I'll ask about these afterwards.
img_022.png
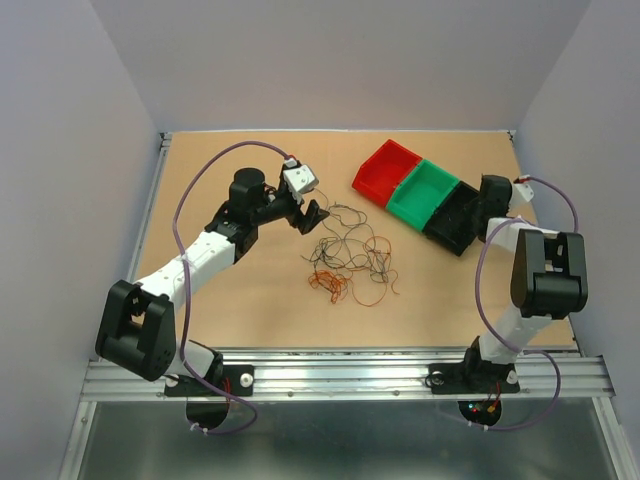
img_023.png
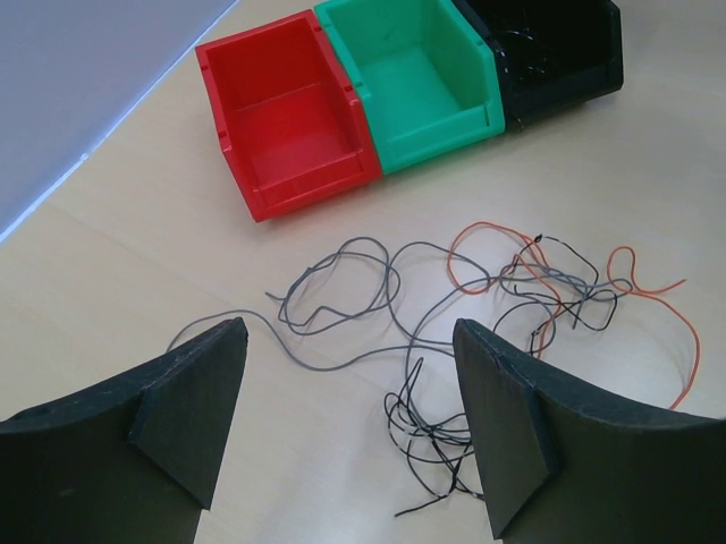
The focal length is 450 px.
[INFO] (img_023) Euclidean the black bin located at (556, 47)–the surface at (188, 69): 16.4 inches
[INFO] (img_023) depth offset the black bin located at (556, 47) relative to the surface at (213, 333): 13.2 inches
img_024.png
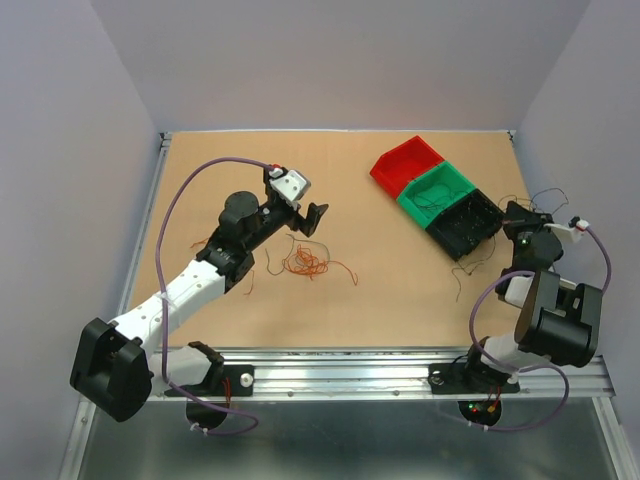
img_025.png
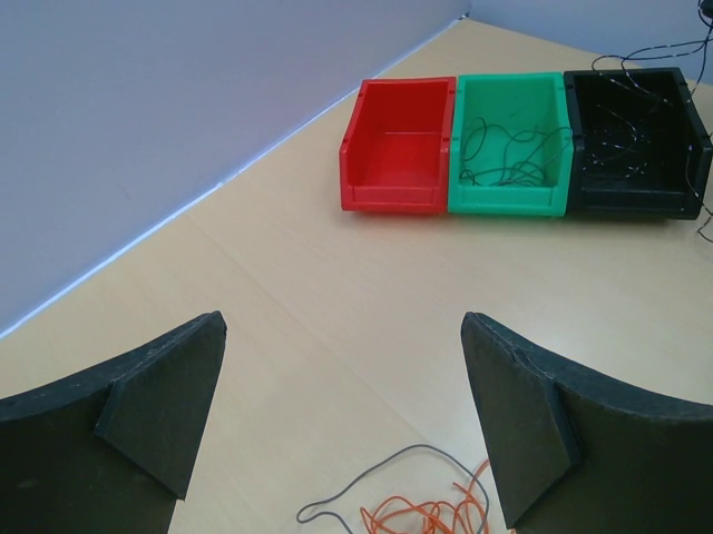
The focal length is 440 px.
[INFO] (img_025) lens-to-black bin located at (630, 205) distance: 17.0 inches
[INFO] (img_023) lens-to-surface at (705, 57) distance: 17.6 inches
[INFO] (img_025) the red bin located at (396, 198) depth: 19.2 inches
